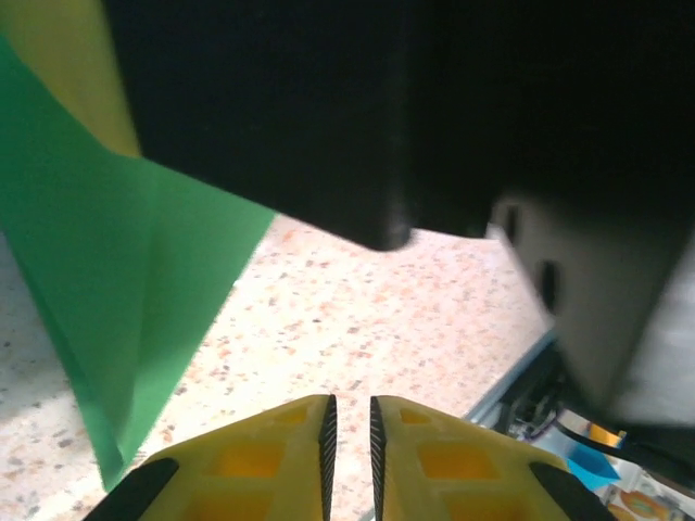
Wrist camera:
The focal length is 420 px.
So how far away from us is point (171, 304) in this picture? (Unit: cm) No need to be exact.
10cm
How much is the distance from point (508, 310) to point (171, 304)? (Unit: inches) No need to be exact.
9in
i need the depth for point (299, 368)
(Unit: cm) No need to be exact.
14cm
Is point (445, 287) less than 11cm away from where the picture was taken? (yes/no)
no
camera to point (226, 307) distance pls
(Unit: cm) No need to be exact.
11cm
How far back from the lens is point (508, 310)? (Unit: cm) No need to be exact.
27cm
